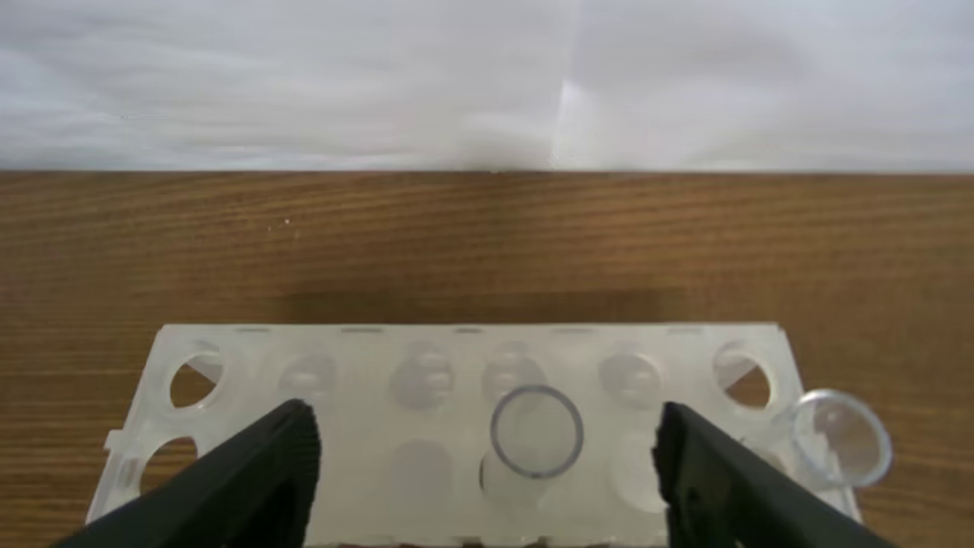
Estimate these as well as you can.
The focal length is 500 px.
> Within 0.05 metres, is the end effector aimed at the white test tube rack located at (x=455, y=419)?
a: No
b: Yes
b
